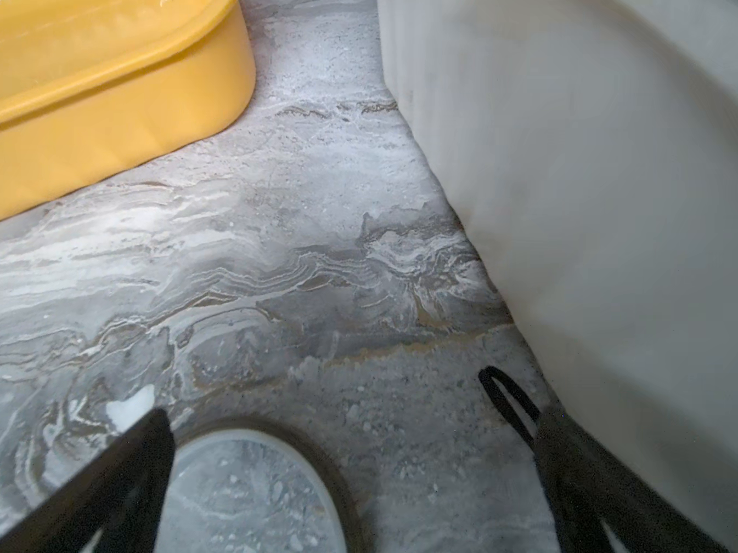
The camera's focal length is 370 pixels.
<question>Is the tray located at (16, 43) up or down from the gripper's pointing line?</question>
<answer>Up.</answer>
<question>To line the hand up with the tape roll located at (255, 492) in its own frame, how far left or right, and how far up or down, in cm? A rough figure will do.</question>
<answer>Left by 4 cm, then down by 6 cm.</answer>
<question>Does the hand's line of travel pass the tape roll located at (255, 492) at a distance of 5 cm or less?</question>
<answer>No.</answer>
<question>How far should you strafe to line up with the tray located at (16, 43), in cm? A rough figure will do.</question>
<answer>Left by 26 cm.</answer>
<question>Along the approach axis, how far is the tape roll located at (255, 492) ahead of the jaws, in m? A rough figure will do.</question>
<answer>About 0.02 m.</answer>
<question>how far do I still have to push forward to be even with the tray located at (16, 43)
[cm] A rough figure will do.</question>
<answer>About 23 cm.</answer>
